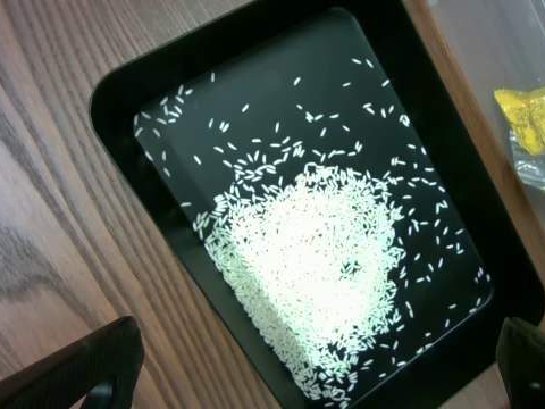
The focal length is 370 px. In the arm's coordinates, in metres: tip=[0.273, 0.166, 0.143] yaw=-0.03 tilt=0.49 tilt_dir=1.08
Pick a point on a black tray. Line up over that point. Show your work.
Black tray: at (207, 51)
Going straight down, the gripper lands at: (267, 252)
Gap right in the image ≈ -0.038 m
Gap up in the image ≈ 0.121 m
Image right, in the arm's axes = (cos(yaw), sin(yaw)) = (cos(-0.03), sin(-0.03)) = (1.000, -0.030)
Image up, in the arm's axes = (-sin(yaw), cos(yaw)) = (0.030, 1.000)
Move = gap right · image right + gap up · image up = -0.038 · (1.000, -0.030) + 0.121 · (0.030, 1.000) = (-0.034, 0.122) m
New position = tip + move = (0.273, 0.166) + (-0.034, 0.122) = (0.239, 0.288) m
Distance to move = √((-0.034)² + 0.122²) = 0.127 m
Lined up already (within 0.02 m)? 0.127 ≥ 0.02, so no
